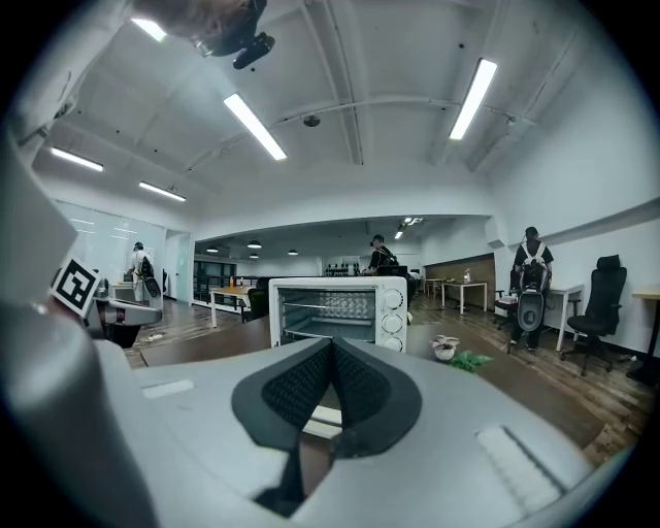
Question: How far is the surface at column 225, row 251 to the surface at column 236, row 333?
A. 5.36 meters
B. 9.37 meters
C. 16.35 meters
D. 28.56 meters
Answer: A. 5.36 meters

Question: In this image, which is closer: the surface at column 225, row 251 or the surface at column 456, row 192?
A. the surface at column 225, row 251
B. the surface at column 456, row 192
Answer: B. the surface at column 456, row 192

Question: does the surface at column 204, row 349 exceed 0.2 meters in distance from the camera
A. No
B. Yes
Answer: B. Yes

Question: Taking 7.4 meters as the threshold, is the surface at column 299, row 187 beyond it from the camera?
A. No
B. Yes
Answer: A. No

